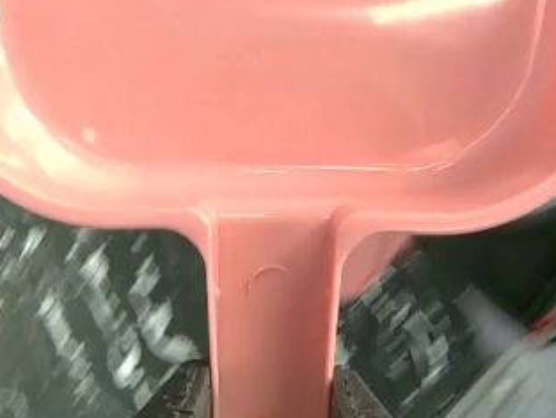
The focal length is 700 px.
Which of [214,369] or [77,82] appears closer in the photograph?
[214,369]

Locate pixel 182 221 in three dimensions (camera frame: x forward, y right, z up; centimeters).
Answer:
(13.5, -1.8, -0.3)

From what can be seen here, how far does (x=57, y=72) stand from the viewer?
158 millimetres

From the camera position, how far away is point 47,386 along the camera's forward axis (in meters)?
0.45

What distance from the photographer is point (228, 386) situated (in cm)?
13.8

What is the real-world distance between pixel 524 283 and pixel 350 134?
0.864ft

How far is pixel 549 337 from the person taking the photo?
14.49 inches

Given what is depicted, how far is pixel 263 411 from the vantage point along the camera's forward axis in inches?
5.44

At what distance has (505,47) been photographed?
0.16 metres

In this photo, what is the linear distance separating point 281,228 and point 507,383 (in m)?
0.74

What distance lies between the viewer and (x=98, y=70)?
158 millimetres

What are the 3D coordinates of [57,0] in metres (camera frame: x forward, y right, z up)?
(0.156, -0.047, 0.044)

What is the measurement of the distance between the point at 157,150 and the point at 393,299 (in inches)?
22.88

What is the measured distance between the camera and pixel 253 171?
0.523 feet

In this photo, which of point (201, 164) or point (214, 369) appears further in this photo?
point (201, 164)

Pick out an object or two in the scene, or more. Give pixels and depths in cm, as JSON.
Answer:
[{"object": "pink dustpan", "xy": [278, 25], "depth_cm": 15.8}]

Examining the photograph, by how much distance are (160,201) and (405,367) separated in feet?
1.94
